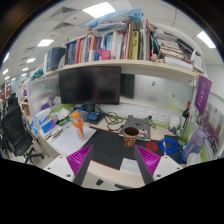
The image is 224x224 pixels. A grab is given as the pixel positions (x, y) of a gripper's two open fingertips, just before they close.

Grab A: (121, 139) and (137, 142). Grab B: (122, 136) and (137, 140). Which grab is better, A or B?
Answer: B

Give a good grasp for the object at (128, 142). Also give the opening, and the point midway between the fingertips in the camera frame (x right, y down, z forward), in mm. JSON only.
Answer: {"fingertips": [[122, 137], [137, 140]], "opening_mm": 89, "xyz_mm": [98, 152, 464]}

